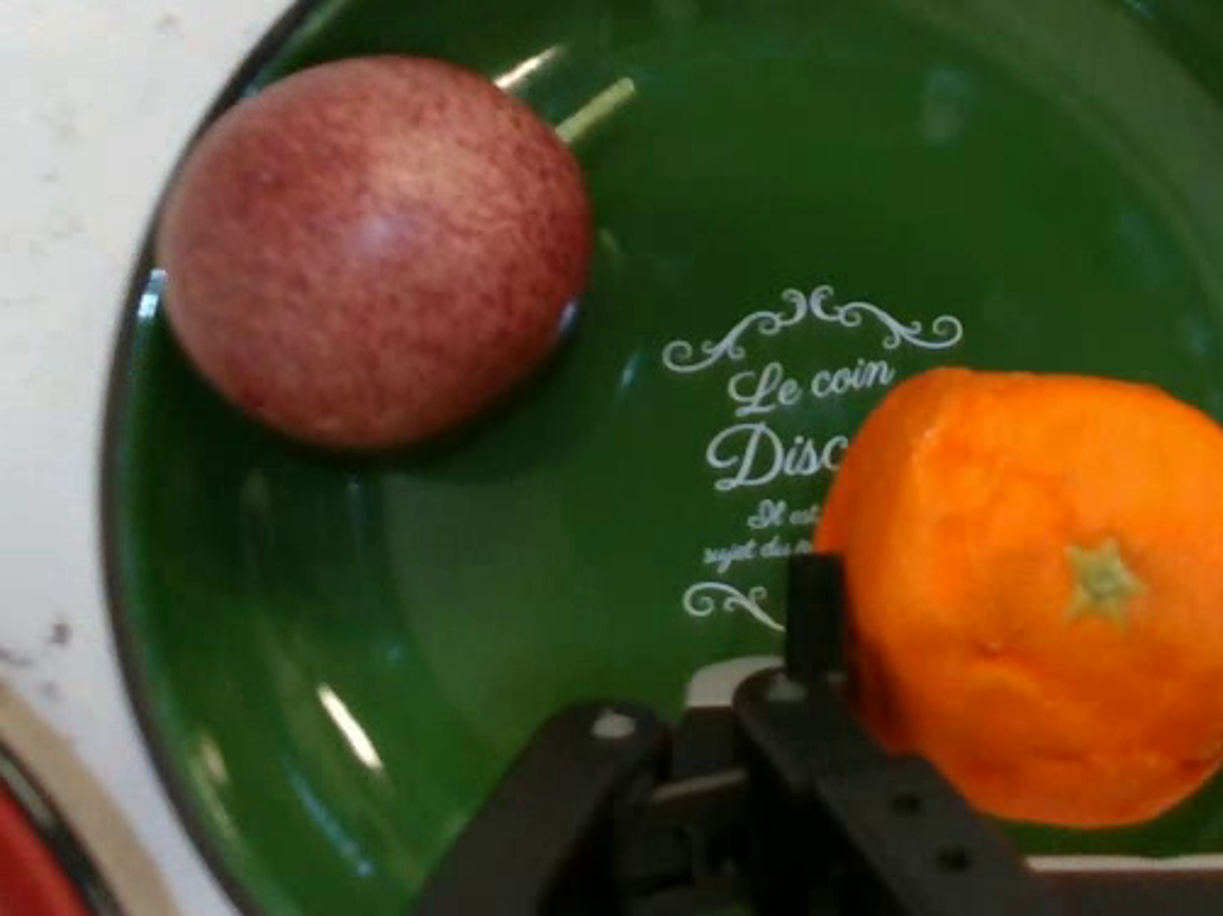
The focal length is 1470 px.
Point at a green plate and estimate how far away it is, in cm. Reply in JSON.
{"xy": [951, 96], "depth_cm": 27.2}
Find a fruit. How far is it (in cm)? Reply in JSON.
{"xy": [376, 225], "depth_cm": 21.7}
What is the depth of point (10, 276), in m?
0.281
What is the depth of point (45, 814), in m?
0.236
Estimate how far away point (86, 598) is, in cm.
27.0
